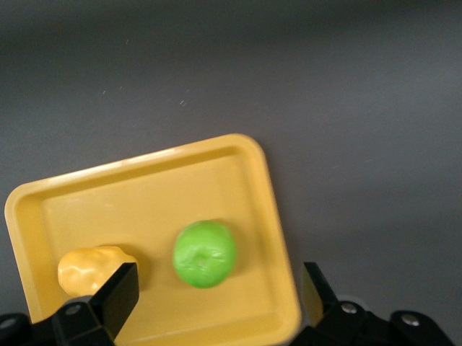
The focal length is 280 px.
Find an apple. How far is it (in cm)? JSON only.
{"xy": [206, 252], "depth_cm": 29.5}
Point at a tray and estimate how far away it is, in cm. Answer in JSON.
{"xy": [145, 195], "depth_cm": 35.6}
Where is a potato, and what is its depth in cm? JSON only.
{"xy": [90, 269], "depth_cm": 30.8}
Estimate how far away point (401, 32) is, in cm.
35.1
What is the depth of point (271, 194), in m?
0.33
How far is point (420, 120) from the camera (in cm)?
35.3
